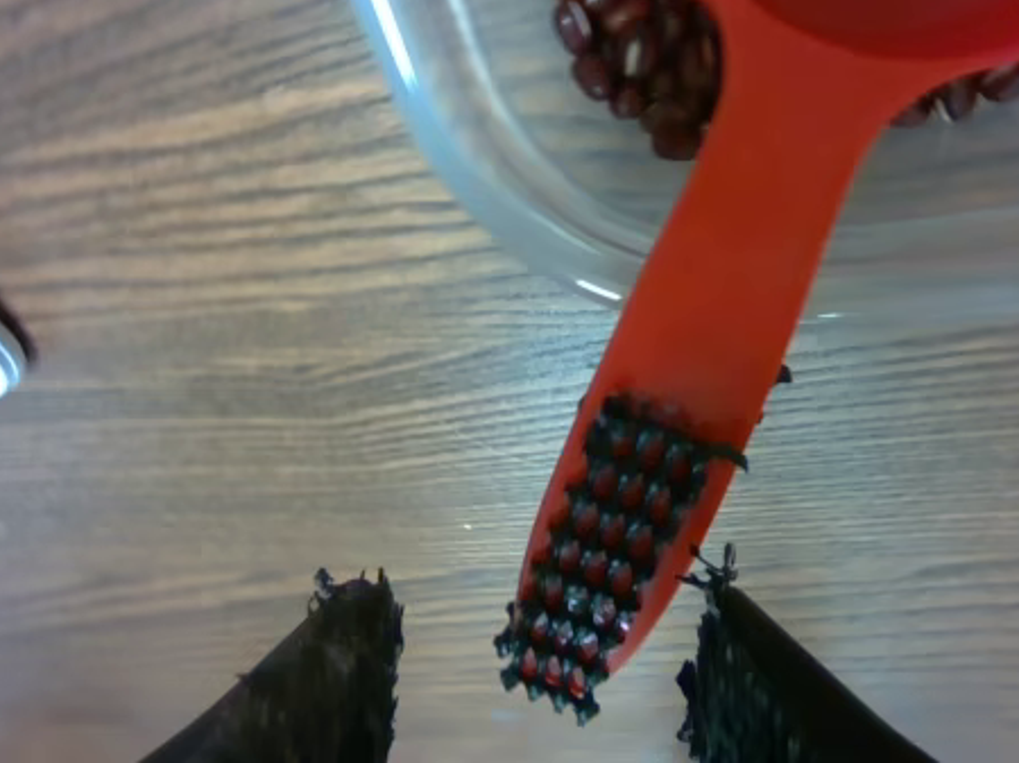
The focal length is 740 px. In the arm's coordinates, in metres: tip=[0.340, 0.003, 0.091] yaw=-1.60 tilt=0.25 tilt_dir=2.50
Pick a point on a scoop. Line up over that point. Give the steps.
Scoop: at (696, 347)
Spot straight below the gripper: (556, 621)
Offset right in the picture ~ 0.014 m
Offset up in the picture ~ 0.035 m
Picture right, in the arm's axes = (cos(yaw), sin(yaw)) = (cos(-1.60), sin(-1.60)) = (-0.029, -1.000)
Picture up, in the arm's axes = (-sin(yaw), cos(yaw)) = (1.000, -0.029)
Move = offset right * picture right + offset up * picture up = 0.014 * (-0.029, -1.000) + 0.035 * (1.000, -0.029) = (0.035, -0.015) m
Goal = tip + move = (0.340, 0.003) + (0.035, -0.015) = (0.375, -0.012) m
Length of the move = sqrt(0.035**2 + (-0.015)**2) = 0.038 m
Lined up before moving (within 0.02 m)? 0.038 >= 0.02, so no
